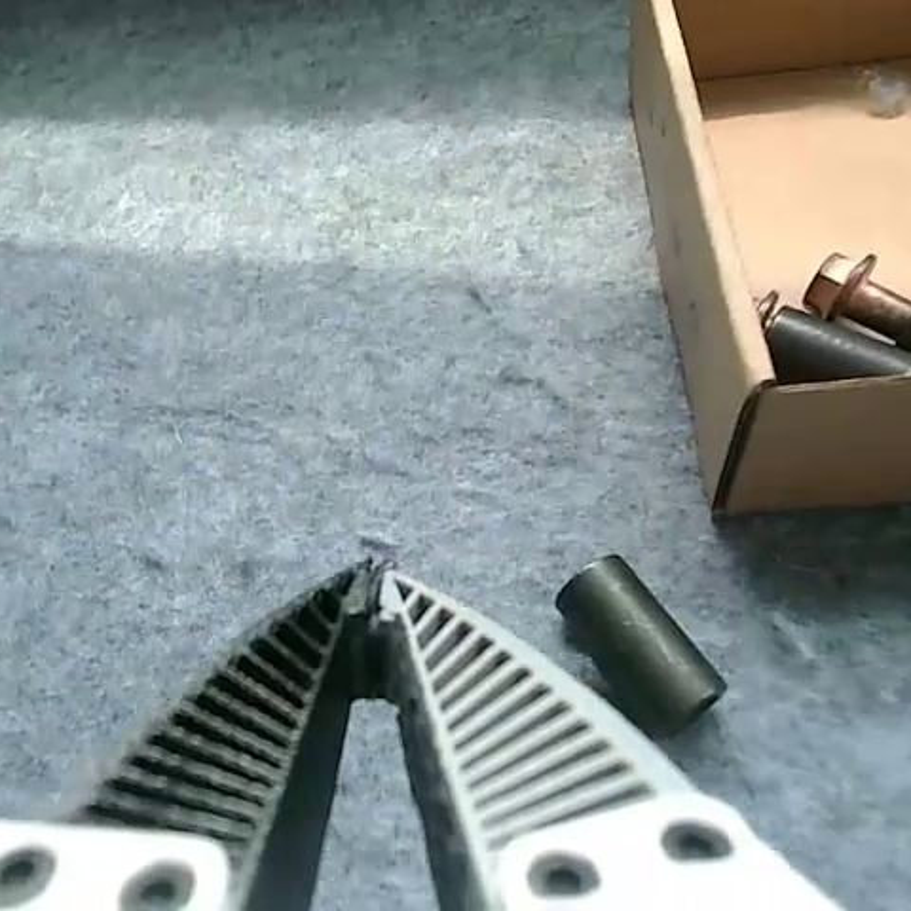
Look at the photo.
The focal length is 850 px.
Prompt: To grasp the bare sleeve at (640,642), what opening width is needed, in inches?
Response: roughly 0.7 in

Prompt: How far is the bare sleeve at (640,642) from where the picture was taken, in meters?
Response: Roughly 0.168 m.

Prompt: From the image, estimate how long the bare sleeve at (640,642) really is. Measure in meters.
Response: I'd say 0.035 m.

